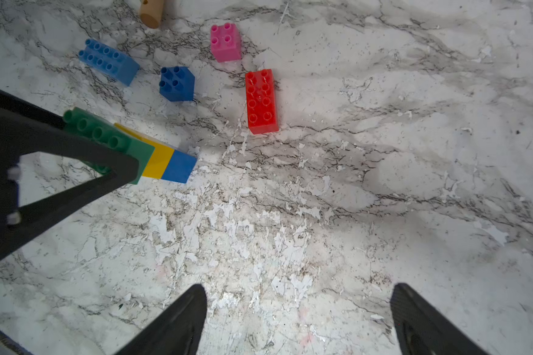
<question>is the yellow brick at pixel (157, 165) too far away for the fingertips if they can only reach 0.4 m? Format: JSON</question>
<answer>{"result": false}</answer>
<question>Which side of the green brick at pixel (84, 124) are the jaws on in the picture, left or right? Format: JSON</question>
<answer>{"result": "right"}</answer>
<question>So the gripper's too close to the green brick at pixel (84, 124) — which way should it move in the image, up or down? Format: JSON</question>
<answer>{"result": "down"}</answer>
